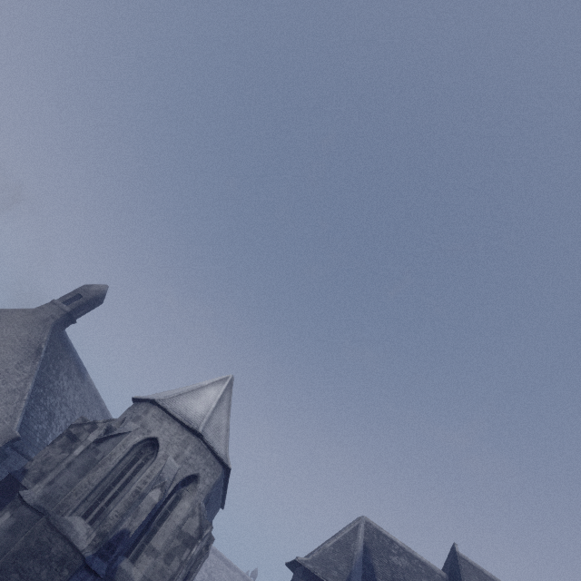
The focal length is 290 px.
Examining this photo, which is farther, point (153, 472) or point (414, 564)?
point (414, 564)

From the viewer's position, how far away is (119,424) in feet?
48.6

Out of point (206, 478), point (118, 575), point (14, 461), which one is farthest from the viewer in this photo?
point (14, 461)

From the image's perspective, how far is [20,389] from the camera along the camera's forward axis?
16.6 m

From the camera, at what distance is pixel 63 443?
13.9 m

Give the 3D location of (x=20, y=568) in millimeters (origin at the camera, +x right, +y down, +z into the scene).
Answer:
(-9210, 9488, 9906)

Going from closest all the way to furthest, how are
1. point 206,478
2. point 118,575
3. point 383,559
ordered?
point 118,575
point 206,478
point 383,559

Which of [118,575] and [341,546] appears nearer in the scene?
[118,575]

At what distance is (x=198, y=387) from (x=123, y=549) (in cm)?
732

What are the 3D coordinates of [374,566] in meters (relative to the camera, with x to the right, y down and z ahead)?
(4.82, 15.86, 16.67)

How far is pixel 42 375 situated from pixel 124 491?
11.7 meters

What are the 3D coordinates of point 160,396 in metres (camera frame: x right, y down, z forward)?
(-7.13, 5.79, 15.90)

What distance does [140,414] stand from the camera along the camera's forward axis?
46.5 ft

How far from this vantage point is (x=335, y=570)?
16125 millimetres

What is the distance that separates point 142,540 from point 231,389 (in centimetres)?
803

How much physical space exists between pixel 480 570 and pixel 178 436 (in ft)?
70.7

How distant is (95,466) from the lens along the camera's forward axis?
12.3m

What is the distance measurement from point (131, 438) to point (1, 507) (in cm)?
533

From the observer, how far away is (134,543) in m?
11.8

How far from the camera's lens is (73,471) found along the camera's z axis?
11.6 metres

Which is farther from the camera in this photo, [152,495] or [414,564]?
[414,564]

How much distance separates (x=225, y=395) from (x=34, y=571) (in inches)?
382

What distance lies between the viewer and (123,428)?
526 inches
